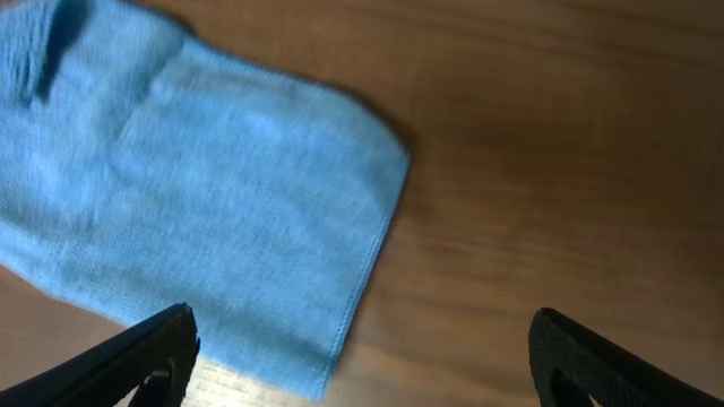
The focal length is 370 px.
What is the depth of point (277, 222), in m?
0.200
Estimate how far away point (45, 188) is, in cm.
21.4
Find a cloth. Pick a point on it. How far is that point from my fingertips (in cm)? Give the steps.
Where the fingertips would meet: at (357, 336), depth ≈ 9.5 cm
Cloth: at (201, 174), depth ≈ 20.6 cm
Ahead = object depth − fingertip depth = 20.6 − 9.5 = 11.1 cm
Right of the fingertips ≈ -8.8 cm
Down from the fingertips ≈ -5.0 cm
Straight-line distance = √(ahead² + right² + down²) = √(11.1² + (-8.8)² + (-5.0)²) = 15.0 cm
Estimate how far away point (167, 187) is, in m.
0.208
